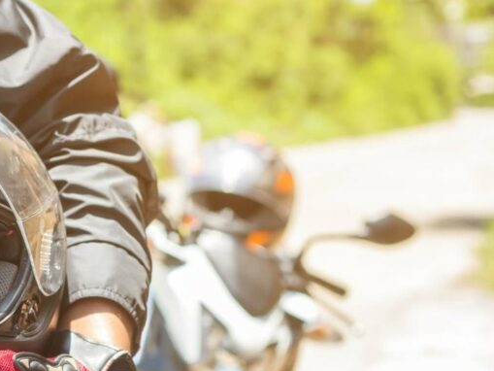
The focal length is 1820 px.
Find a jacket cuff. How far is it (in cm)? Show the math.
Position in the image: (109, 279)
Endpoints: (68, 250), (146, 303)
Size in pixels = sqrt((146 - 68)^2 + (303 - 250)^2) = 94 px
Real size ≈ 6.9 cm
Distance from the camera = focal length * real size / size in pixels = 1820 * 6.9 / 94 = 133.6 cm
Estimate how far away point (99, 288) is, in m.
1.308
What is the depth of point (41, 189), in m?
1.266
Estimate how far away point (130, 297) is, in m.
1.324
